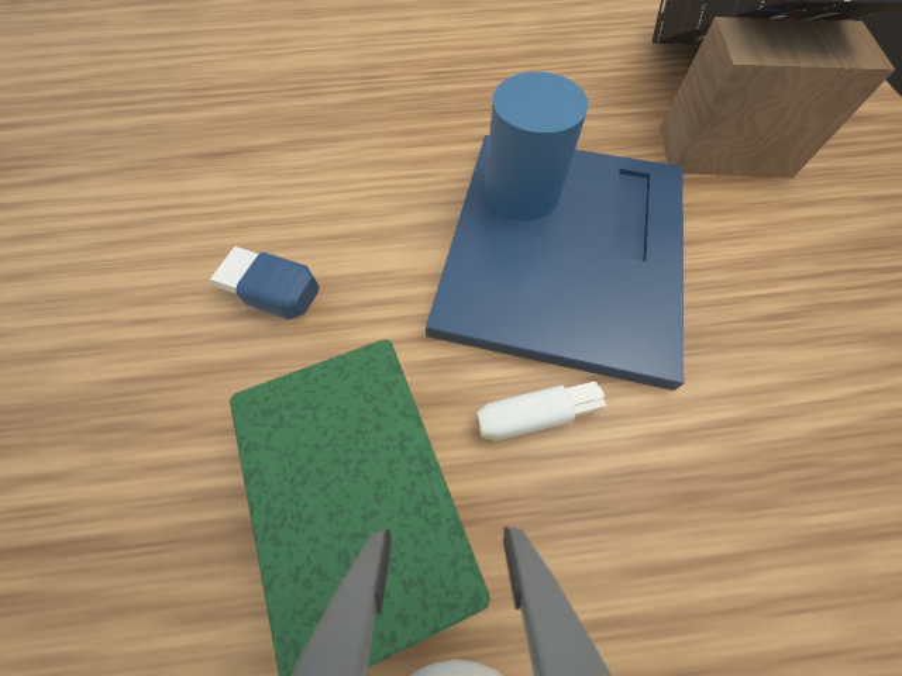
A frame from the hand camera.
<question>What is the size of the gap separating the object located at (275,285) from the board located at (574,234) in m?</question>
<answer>0.060</answer>
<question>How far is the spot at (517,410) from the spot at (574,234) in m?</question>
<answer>0.104</answer>
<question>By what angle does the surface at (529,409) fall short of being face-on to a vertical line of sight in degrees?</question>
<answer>0</answer>
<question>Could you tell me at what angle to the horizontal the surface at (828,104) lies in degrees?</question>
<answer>90</answer>
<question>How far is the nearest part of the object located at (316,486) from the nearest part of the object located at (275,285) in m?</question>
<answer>0.042</answer>
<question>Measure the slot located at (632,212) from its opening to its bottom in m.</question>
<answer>0.004</answer>
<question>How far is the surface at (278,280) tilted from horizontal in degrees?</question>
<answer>0</answer>
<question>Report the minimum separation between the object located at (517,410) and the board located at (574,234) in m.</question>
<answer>0.008</answer>
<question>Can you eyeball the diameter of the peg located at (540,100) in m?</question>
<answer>0.043</answer>
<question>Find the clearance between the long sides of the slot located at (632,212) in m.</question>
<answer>0.017</answer>
